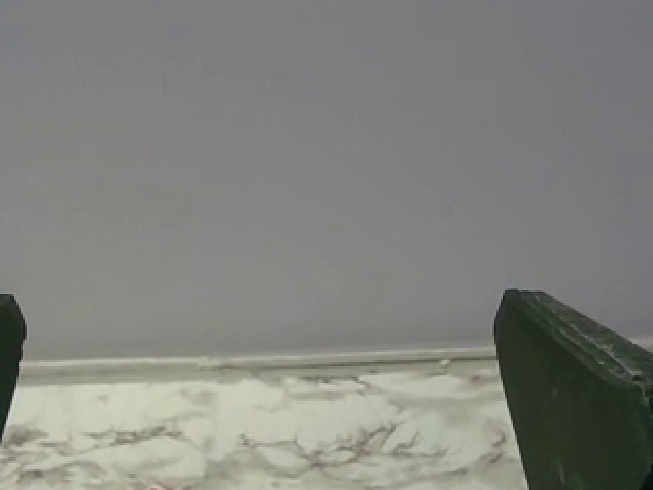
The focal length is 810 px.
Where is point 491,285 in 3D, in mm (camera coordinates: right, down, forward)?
(166, 40, 832)

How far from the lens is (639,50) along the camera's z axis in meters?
0.68

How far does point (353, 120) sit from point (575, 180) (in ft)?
0.70

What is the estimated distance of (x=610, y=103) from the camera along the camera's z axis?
2.326 ft

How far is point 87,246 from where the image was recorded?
32.44 inches

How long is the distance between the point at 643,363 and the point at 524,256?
72.0cm

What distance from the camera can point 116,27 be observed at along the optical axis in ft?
2.24

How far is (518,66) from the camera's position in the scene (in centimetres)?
69.2

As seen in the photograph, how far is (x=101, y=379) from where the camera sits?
886 mm

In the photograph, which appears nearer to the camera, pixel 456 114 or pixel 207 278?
pixel 456 114

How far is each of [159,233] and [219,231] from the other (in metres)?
0.06

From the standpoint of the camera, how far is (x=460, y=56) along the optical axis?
68.8 cm

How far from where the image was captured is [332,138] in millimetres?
740

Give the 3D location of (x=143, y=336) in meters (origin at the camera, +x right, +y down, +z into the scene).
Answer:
(-0.203, 0.101, 0.895)

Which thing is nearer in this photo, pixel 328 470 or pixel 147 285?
pixel 328 470

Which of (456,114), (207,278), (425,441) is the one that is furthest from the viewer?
(207,278)

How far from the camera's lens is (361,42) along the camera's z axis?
683 millimetres

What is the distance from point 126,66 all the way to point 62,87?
6.5 centimetres

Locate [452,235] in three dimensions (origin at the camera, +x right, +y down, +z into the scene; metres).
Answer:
(0.122, -0.010, 0.798)

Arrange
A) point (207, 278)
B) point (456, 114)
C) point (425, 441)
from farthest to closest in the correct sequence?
point (207, 278) > point (425, 441) > point (456, 114)

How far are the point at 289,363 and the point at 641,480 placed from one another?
79.3cm

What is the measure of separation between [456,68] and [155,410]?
455 mm
